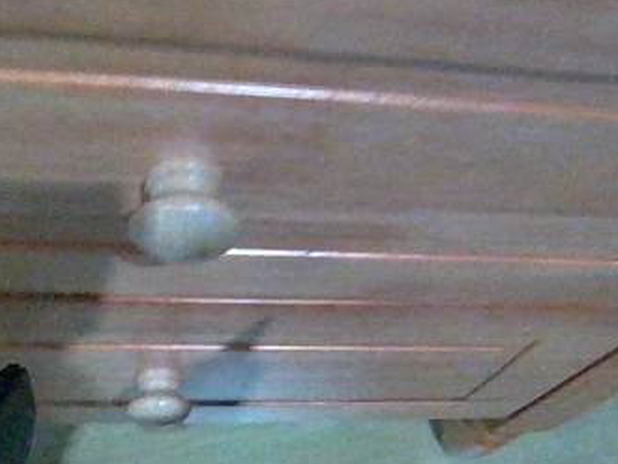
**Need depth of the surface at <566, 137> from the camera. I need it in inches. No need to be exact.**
6

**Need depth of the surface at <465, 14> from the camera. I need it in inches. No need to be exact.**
4

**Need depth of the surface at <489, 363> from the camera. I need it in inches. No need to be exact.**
11

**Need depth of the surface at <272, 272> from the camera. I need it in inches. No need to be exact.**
7

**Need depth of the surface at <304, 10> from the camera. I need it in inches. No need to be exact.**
4

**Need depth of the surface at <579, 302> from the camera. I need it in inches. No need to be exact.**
9

